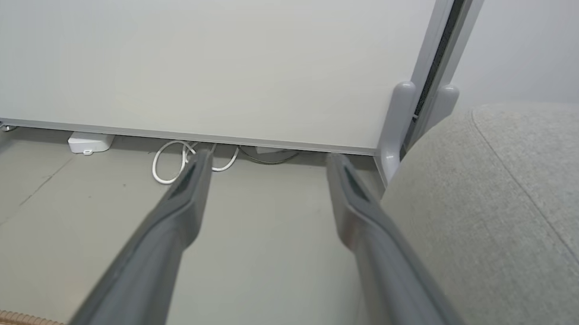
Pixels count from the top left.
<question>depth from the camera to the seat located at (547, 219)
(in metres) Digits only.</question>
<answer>0.176</answer>
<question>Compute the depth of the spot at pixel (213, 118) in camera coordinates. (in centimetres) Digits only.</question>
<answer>62.7</answer>
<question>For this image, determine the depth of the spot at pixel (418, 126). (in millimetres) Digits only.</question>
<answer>615</answer>
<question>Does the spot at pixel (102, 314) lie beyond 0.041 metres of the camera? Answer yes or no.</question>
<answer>yes</answer>
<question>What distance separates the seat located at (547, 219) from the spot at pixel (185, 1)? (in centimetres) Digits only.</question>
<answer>54.7</answer>
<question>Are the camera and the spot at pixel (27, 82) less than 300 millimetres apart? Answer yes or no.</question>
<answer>no</answer>
